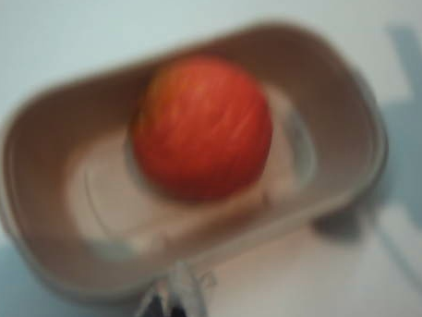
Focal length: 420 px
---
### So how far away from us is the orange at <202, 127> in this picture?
Around 183 mm.

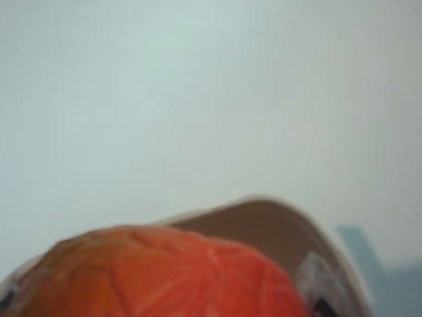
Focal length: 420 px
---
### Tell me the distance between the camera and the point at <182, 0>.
The camera is 403 mm from the point at <182, 0>.

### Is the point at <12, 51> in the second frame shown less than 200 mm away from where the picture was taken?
no

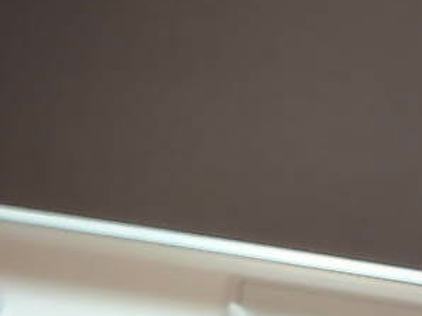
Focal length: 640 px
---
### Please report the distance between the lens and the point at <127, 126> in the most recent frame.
Depth: 641 mm.

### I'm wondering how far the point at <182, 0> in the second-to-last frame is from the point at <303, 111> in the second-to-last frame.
Just about 160 mm.

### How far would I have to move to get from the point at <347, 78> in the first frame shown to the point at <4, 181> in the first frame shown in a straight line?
~180 mm

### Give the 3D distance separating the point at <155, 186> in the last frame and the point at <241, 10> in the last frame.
About 204 mm, straight-line.

